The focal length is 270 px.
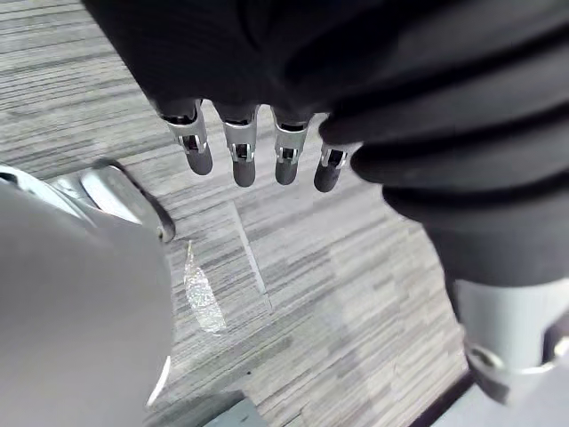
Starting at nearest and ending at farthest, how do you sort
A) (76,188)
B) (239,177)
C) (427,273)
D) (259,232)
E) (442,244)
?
(442,244) < (239,177) < (76,188) < (259,232) < (427,273)

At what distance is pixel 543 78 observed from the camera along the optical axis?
1.97 inches

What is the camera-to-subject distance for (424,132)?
6.6 centimetres

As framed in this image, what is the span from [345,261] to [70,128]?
0.704 meters

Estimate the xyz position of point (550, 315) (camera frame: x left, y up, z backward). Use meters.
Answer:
(-0.086, -0.031, -0.088)

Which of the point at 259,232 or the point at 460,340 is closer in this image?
the point at 259,232

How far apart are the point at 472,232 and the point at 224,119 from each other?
107 millimetres

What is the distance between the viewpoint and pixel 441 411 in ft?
3.362

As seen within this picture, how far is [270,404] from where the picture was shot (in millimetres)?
701

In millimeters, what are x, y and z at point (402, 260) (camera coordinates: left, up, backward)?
(-381, -131, -920)

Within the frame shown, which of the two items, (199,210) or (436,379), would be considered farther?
(436,379)

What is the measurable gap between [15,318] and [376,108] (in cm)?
12.7

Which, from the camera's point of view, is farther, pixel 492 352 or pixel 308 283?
pixel 308 283

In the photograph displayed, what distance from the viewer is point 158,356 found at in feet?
0.497

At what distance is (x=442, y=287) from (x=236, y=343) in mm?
817

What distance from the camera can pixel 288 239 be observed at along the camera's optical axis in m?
0.703

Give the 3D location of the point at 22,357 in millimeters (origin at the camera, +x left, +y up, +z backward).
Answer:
(87, -44, -87)

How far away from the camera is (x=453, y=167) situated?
66 millimetres

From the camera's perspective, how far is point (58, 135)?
48.6cm

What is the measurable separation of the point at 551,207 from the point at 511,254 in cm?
1.9

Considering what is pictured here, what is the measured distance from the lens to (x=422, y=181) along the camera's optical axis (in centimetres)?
7.4

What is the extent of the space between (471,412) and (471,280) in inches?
50.76

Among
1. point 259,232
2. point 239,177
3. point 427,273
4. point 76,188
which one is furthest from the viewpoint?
point 427,273
